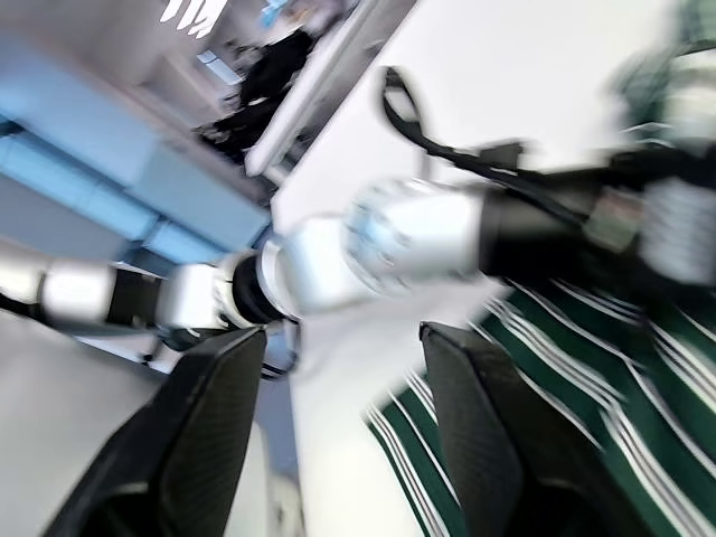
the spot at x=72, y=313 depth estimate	11.6 inches.
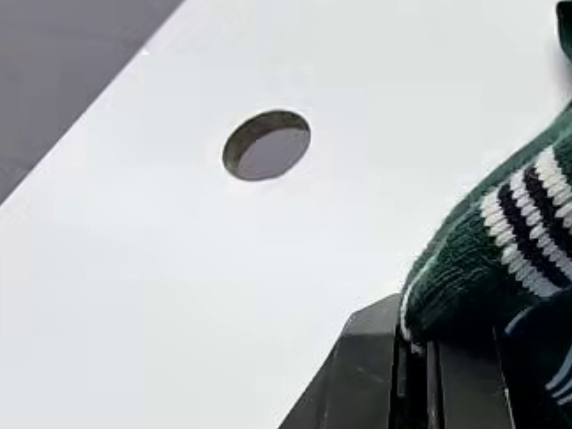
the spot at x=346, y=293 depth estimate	9.9 inches.
